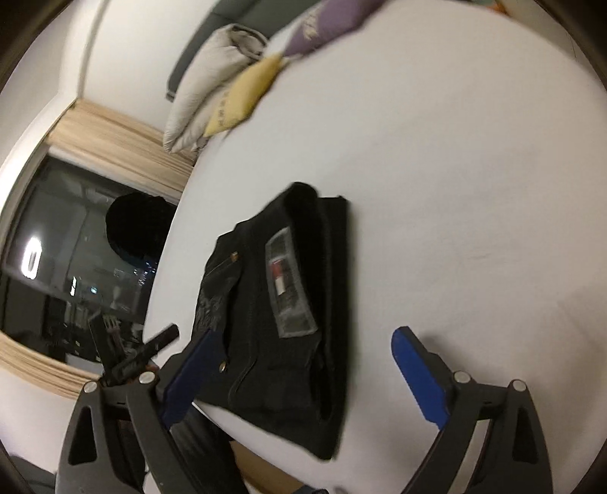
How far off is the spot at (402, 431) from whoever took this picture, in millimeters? 116
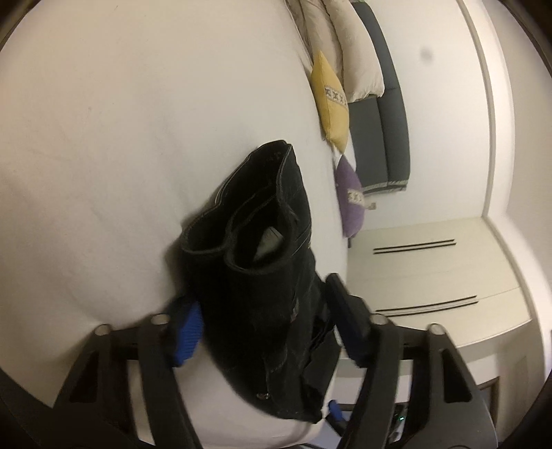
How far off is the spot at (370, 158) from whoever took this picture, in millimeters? 1720
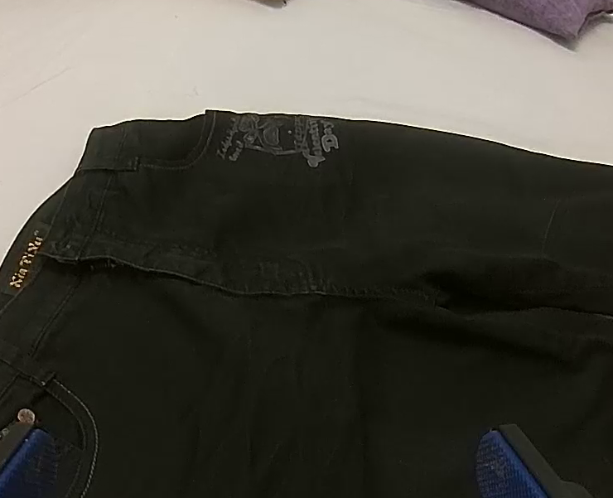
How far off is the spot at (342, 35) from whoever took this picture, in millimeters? 672
